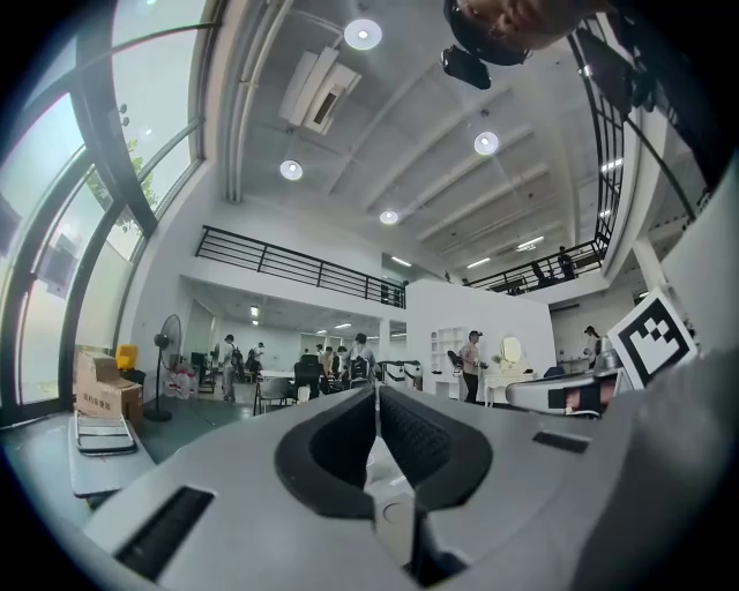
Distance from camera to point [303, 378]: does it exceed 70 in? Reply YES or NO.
YES

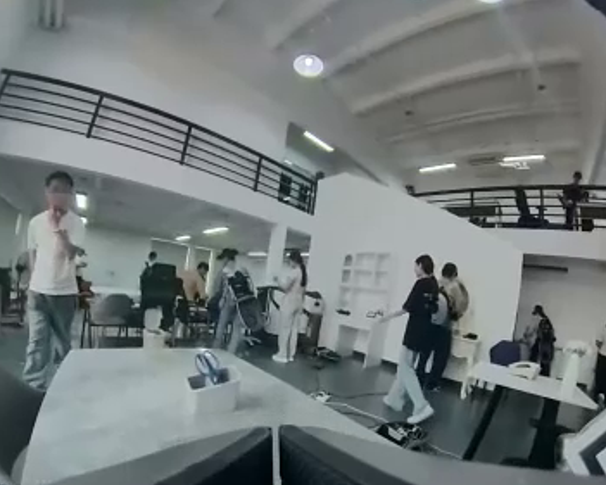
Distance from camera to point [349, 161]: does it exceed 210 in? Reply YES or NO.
YES

